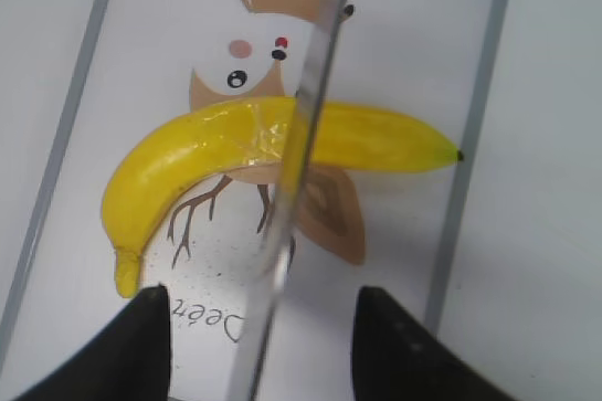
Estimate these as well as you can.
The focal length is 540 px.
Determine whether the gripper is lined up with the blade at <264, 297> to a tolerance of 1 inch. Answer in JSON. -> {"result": false}
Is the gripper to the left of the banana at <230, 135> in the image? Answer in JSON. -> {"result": false}
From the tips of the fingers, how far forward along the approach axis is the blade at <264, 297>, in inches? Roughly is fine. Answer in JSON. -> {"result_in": 6}
